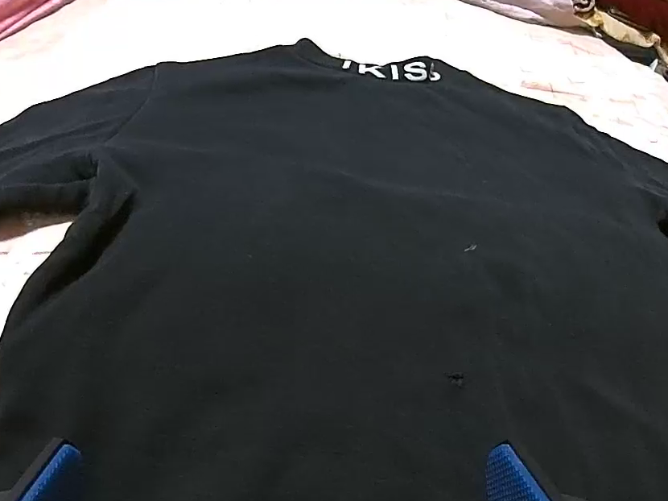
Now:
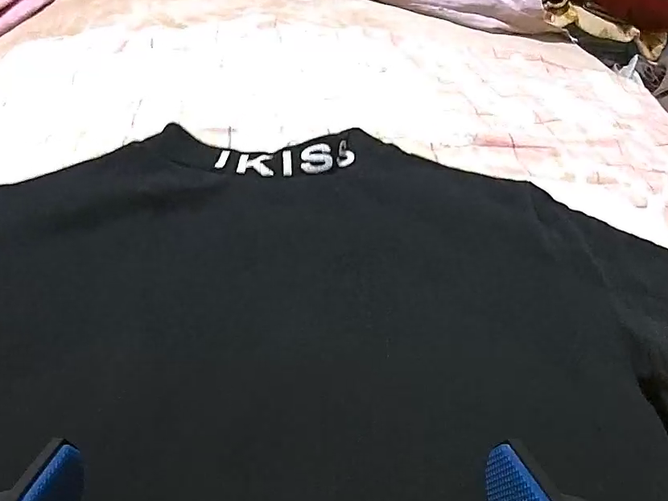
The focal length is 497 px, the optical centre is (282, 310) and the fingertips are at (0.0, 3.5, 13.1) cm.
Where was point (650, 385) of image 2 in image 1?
[666, 223]
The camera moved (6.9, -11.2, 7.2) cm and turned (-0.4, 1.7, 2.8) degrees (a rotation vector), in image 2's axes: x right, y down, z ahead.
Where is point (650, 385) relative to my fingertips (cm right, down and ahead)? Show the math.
Match in image 1: (666, 223)
Lens distortion: too large to triangulate
Estimated depth ≈ 20.2 cm
Right of the camera ≈ 19.0 cm
Down from the camera ≈ 3.9 cm
From the fingertips = (right, down, depth) - fingertips = (19.0, 3.9, 20.2) - (0.0, 3.5, 13.1) = (19.0, 0.4, 7.1) cm
Would the fingertips close on that exact spot? no
